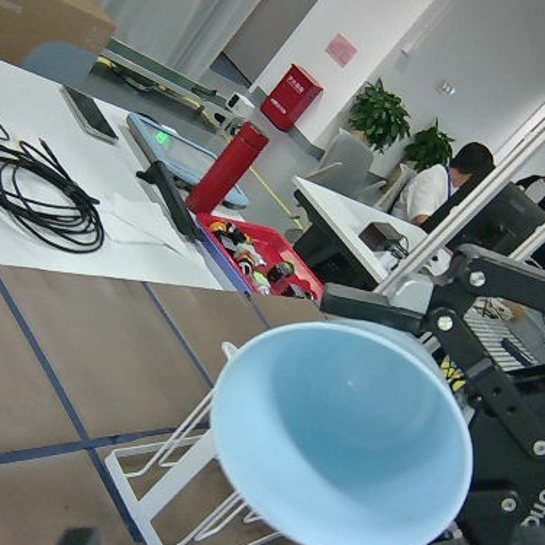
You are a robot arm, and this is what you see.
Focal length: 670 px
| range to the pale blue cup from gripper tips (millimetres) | 108 |
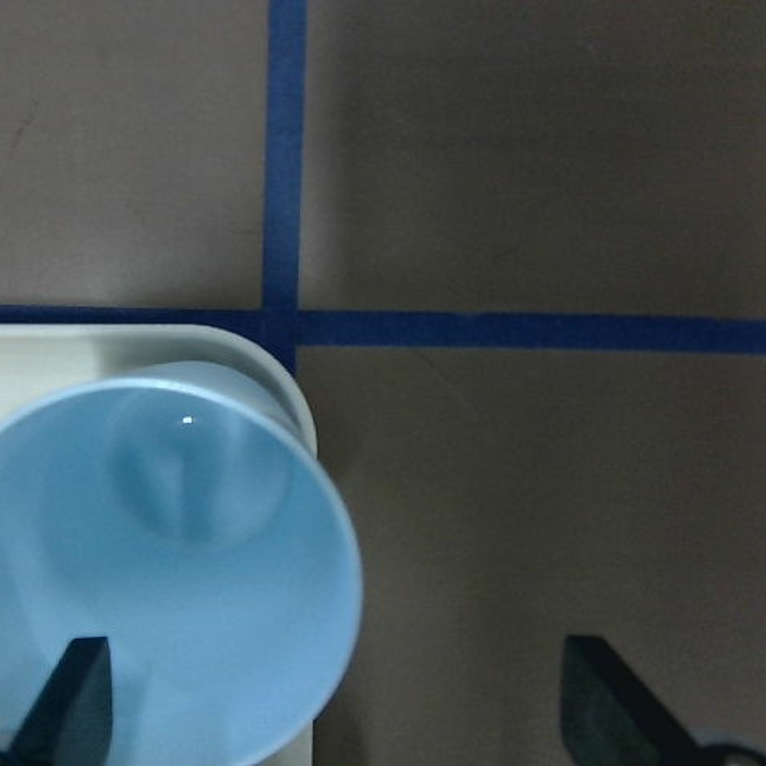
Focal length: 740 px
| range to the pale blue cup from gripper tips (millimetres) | 77 |
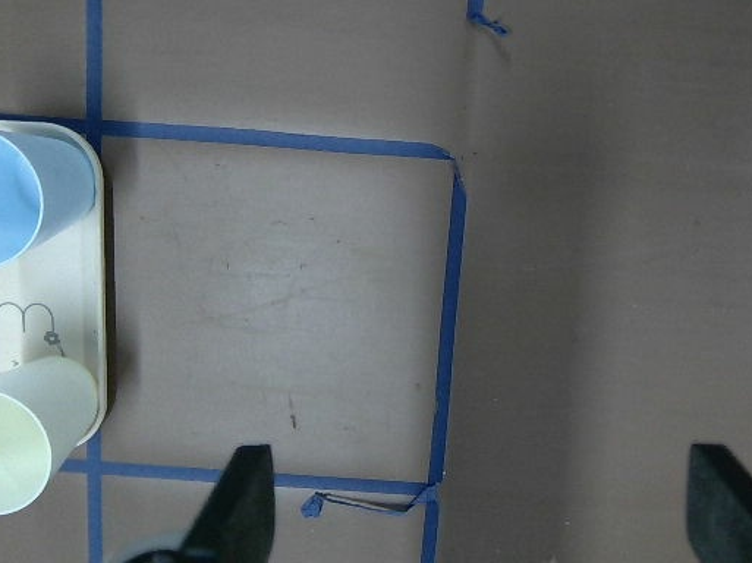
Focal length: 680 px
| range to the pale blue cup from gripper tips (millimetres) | 403 |
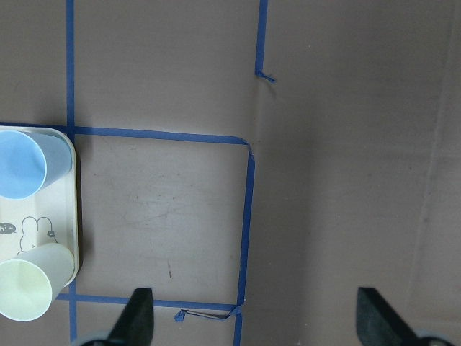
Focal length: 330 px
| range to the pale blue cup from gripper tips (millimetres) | 404 |
